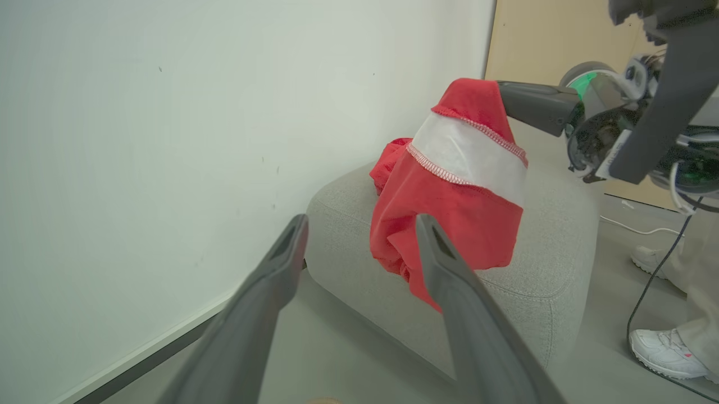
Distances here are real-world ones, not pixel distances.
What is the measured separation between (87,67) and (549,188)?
828mm

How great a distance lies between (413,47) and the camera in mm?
909

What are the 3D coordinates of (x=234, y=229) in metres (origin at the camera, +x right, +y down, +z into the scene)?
(-0.305, 0.037, 0.654)

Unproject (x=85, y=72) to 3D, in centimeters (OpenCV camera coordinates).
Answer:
(-40.3, -20.8, 37.1)

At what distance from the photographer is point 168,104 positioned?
466 mm

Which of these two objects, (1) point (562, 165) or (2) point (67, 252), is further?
(1) point (562, 165)

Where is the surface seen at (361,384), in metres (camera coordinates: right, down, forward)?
(0.001, 0.362, 0.569)

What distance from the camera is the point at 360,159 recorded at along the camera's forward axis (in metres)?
0.909

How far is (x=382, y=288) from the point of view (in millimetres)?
512

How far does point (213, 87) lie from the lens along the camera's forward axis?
0.510m

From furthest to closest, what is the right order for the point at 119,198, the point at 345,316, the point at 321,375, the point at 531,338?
the point at 345,316 → the point at 321,375 → the point at 119,198 → the point at 531,338

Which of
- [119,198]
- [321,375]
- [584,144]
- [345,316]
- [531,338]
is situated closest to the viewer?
[584,144]

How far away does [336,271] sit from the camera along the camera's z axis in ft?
1.928

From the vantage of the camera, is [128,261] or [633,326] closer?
[128,261]

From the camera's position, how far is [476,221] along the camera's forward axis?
227 mm

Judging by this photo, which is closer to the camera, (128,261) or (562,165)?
(128,261)

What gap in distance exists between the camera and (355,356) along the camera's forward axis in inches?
24.45

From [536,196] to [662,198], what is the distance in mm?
1106

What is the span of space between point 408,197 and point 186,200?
0.506m

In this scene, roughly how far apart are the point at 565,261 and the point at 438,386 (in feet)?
1.172

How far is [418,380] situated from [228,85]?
0.722 meters

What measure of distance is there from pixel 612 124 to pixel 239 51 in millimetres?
592

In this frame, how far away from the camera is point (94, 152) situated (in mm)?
412
